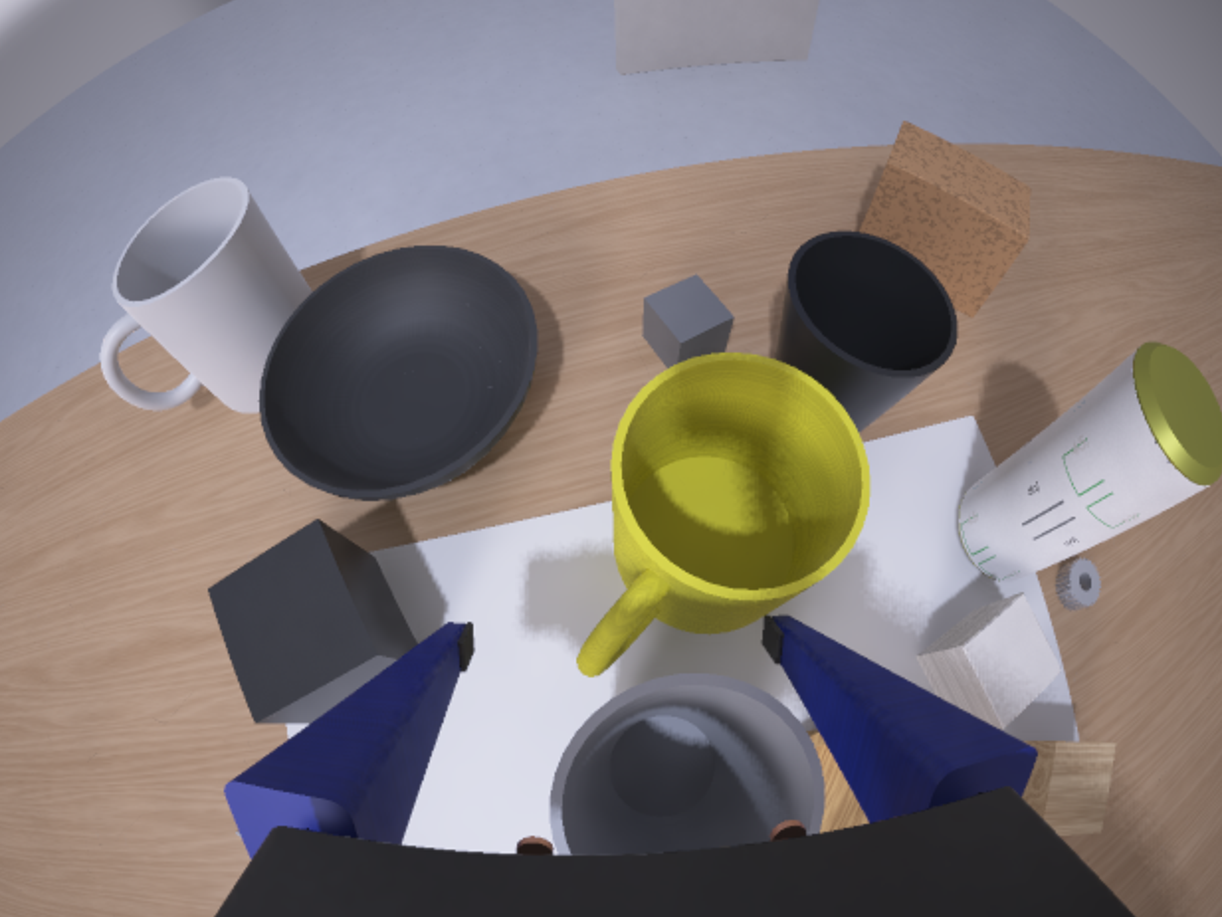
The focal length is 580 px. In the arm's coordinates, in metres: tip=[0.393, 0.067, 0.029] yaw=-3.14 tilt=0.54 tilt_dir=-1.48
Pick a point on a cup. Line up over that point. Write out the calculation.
Cup: pixel (684, 771)
Going straight down, the gripper lands at: (620, 636)
Error right in the image ≈ 0.025 m
Error up in the image ≈ -0.049 m
Image right, in the arm's axes = (cos(yaw), sin(yaw)) = (cos(-3.14), sin(-3.14)) = (-1.000, -0.002)
Image up, in the arm's axes = (-sin(yaw), cos(yaw)) = (0.002, -1.000)
Move = error right * image right + error up * image up = 0.025 * (-1.000, -0.002) + (-0.049) * (0.002, -1.000) = (-0.025, 0.049) m
Goal = tip + move = (0.393, 0.067) + (-0.025, 0.049) = (0.368, 0.116) m
Length of the move = sqrt((-0.025)^2 + 0.049^2) = 0.055 m
Lined up already (within 0.02 m)? 0.055 >= 0.02, so no
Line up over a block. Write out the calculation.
Block: pixel (307, 624)
Going straight down, the gripper lands at: (620, 636)
Error right in the image ≈ -0.108 m
Error up in the image ≈ 0.003 m
Image right, in the arm's axes = (cos(yaw), sin(yaw)) = (cos(-3.14), sin(-3.14)) = (-1.000, -0.002)
Image up, in the arm's axes = (-sin(yaw), cos(yaw)) = (0.002, -1.000)
Move = error right * image right + error up * image up = -0.108 * (-1.000, -0.002) + 0.003 * (0.002, -1.000) = (0.108, -0.003) m
Goal = tip + move = (0.393, 0.067) + (0.108, -0.003) = (0.501, 0.064) m
Length of the move = sqrt(0.108^2 + (-0.003)^2) = 0.108 m
Lined up already (within 0.02 m)? 0.108 >= 0.02, so no
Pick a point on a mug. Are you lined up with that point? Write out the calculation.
Mug: pixel (727, 498)
Going straight down, the gripper lands at: (620, 636)
Error right in the image ≈ 0.050 m
Error up in the image ≈ 0.066 m
Image right, in the arm's axes = (cos(yaw), sin(yaw)) = (cos(-3.14), sin(-3.14)) = (-1.000, -0.002)
Image up, in the arm's axes = (-sin(yaw), cos(yaw)) = (0.002, -1.000)
Move = error right * image right + error up * image up = 0.050 * (-1.000, -0.002) + 0.066 * (0.002, -1.000) = (-0.050, -0.066) m
Goal = tip + move = (0.393, 0.067) + (-0.050, -0.066) = (0.343, 0.001) m
Length of the move = sqrt((-0.050)^2 + (-0.066)^2) = 0.083 m
Lined up (within 0.02 m)? 0.083 >= 0.02, so no
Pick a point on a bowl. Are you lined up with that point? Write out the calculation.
Bowl: pixel (399, 373)
Going straight down, the gripper lands at: (620, 636)
Error right in the image ≈ -0.108 m
Error up in the image ≈ 0.139 m
Image right, in the arm's axes = (cos(yaw), sin(yaw)) = (cos(-3.14), sin(-3.14)) = (-1.000, -0.002)
Image up, in the arm's axes = (-sin(yaw), cos(yaw)) = (0.002, -1.000)
Move = error right * image right + error up * image up = -0.108 * (-1.000, -0.002) + 0.139 * (0.002, -1.000) = (0.108, -0.139) m
Goal = tip + move = (0.393, 0.067) + (0.108, -0.139) = (0.501, -0.072) m
Length of the move = sqrt(0.108^2 + (-0.139)^2) = 0.176 m
Lined up (within 0.02 m)? 0.176 >= 0.02, so no
